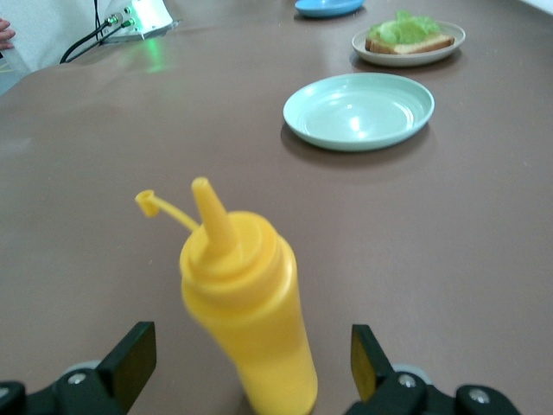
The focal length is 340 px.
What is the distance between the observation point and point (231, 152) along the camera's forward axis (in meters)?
0.454

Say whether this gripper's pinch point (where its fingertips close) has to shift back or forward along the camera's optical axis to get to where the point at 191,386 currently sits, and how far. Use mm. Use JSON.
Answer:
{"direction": "forward", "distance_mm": 70}

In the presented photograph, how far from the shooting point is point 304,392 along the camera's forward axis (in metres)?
0.183

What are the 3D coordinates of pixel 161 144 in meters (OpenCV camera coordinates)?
(-0.176, -0.096, 0.499)

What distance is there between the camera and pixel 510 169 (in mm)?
350

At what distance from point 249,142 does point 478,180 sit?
0.931 ft

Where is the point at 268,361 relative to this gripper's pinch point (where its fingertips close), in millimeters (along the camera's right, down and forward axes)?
(6, 5, -22)

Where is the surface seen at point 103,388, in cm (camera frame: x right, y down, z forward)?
(-5.4, 5.5, 10.2)

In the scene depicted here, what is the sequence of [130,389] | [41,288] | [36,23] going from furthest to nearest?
[36,23] > [41,288] > [130,389]

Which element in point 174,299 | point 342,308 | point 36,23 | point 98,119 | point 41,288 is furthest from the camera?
point 36,23

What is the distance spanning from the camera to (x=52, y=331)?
0.283 meters

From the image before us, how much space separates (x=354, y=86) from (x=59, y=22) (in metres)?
1.124

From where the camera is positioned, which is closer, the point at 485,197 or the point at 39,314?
the point at 39,314

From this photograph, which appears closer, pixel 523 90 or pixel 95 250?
pixel 95 250

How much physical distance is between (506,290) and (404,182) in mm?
145

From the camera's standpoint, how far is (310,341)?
0.803 feet

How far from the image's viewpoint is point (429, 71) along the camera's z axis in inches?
21.88

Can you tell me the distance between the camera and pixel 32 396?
104mm

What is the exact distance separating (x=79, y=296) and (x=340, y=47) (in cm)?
66.1

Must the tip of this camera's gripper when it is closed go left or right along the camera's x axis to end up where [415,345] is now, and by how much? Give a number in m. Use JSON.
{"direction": "right", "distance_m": 0.106}

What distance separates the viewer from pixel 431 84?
52.0cm

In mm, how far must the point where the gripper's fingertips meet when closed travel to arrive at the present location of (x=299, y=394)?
50

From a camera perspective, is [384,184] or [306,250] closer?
[306,250]

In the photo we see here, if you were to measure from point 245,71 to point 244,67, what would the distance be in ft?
0.080

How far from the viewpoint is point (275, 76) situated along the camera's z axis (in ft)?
2.076

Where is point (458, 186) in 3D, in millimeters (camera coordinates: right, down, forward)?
(185, -23, 342)

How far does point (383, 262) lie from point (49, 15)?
1.322 meters
